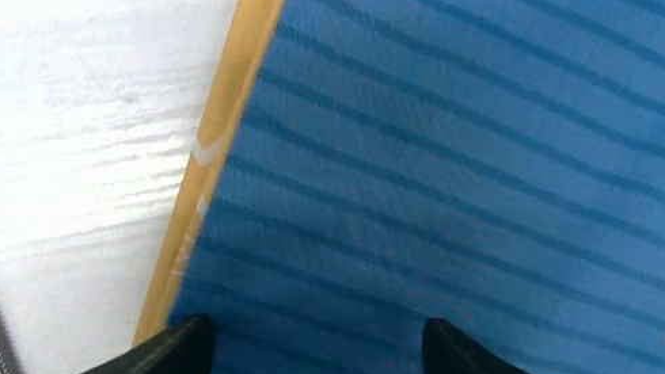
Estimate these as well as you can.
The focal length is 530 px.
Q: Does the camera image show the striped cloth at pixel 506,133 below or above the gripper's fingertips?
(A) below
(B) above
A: B
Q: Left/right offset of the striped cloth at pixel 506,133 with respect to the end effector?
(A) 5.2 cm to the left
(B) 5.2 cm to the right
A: B
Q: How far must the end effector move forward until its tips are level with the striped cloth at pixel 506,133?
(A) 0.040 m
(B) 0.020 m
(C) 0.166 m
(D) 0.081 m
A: A
